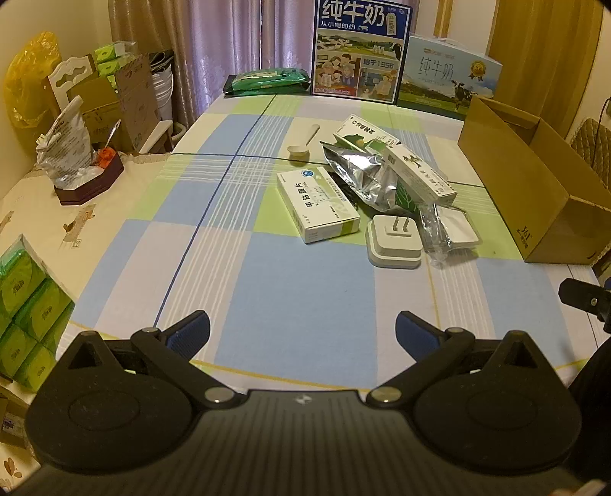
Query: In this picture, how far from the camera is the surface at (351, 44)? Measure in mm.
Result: ~549 mm.
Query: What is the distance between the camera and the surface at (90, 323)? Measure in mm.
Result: ~244 mm.
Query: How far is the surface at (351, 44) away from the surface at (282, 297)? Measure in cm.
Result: ~60.5 cm.
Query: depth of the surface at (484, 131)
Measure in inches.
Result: ~16.9 in.
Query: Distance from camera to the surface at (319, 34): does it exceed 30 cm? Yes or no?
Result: Yes.
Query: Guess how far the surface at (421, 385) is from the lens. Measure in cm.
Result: ~6.2 cm.
